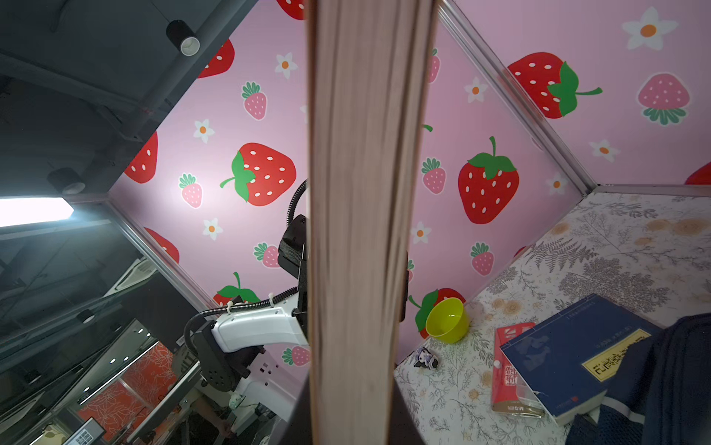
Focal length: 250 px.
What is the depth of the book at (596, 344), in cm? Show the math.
True size ≈ 18.8 cm
Endpoints: (530, 388), (640, 317)
Size in the image = √((640 − 530)² + (388 − 317)²) = 131 px
Depth = focal length × true size ÷ size in the image = 250 × 18.8 ÷ 131 = 35.9 cm
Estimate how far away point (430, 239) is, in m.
0.730
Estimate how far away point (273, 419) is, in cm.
6.1
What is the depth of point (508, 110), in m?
0.681
